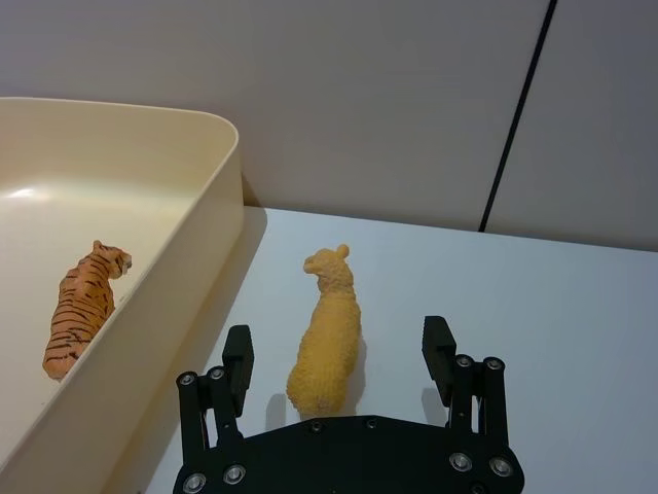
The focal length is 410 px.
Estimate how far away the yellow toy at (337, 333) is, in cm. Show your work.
Real size ≈ 2.6 cm
Endpoints: (306, 329), (359, 336)
Size in the image = √((359 − 306)² + (336 − 329)²) = 53 px
Distance from the camera = focal length × real size / size in the image = 410 × 2.6 / 53 = 20.1 cm
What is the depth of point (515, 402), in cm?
22.3
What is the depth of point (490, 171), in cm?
28.8
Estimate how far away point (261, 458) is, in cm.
10.6
